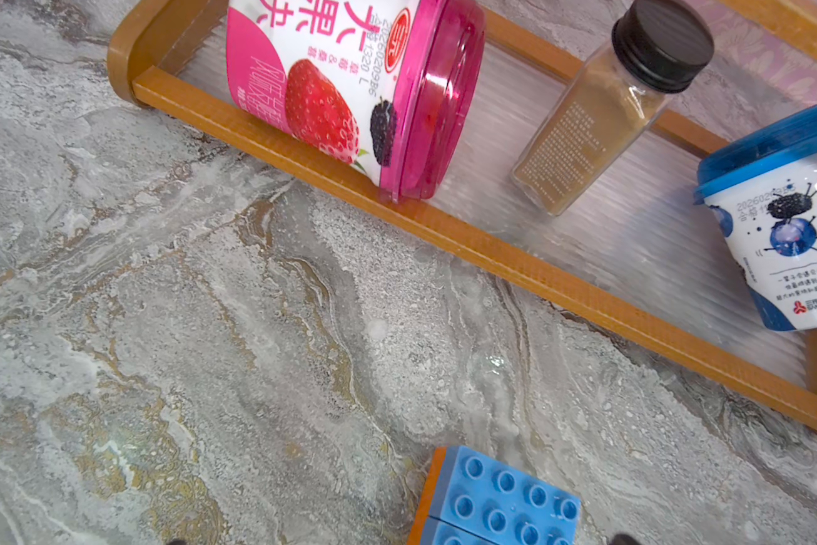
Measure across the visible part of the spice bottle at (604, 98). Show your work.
Actual size ≈ 4.1 cm
Edges: (577, 75), (643, 131)
Size in the image = √((643 - 577)² + (131 - 75)²) = 87 px
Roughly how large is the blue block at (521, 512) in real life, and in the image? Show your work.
Actual size ≈ 6.6 cm
Edges: (439, 478), (574, 534)
Size in the image = √((574 - 439)² + (534 - 478)²) = 146 px
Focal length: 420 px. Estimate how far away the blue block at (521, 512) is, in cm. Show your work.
Distance = focal length × actual size / size in the image = 420 × 6.6 / 146 = 19.0 cm
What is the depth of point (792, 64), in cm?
41.2
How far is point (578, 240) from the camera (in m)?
0.291
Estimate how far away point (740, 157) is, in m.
0.259
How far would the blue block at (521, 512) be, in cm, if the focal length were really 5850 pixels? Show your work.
Distance = focal length × actual size / size in the image = 5850 × 6.6 / 146 = 264.5 cm
